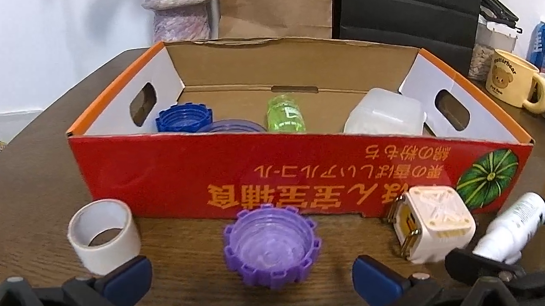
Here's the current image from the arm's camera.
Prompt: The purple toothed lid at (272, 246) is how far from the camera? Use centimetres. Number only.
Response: 17.6

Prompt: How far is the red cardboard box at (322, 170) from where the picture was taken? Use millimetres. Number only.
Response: 185

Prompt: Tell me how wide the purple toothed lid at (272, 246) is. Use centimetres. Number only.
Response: 5.4

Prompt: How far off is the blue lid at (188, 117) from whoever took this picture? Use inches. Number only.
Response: 11.7

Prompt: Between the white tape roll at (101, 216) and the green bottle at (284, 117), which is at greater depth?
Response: green bottle

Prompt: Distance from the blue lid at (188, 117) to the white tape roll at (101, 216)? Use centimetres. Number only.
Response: 13.7

